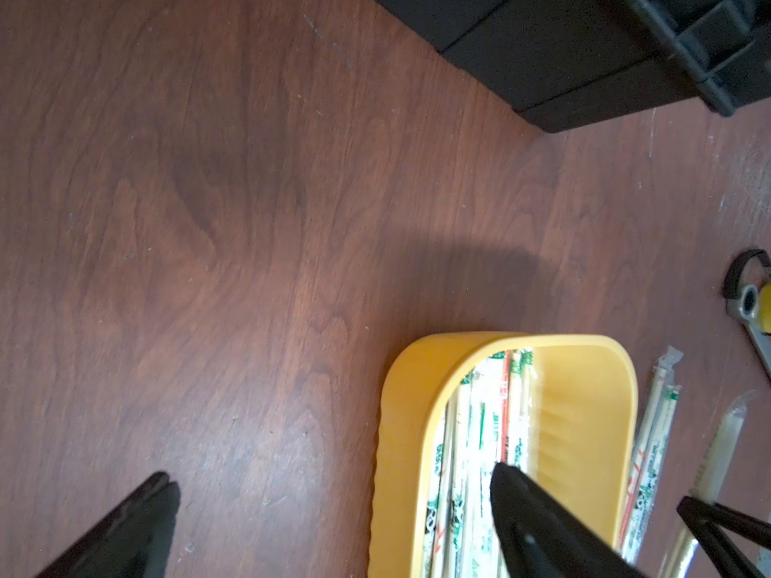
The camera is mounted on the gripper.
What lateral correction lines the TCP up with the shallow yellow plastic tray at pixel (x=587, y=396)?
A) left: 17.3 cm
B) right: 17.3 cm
B

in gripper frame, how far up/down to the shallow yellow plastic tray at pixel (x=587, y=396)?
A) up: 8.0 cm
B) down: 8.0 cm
B

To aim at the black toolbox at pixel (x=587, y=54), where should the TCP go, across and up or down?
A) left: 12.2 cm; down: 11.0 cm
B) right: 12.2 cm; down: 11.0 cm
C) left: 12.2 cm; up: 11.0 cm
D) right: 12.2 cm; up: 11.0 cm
D

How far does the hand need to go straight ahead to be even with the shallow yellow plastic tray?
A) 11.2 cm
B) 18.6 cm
A

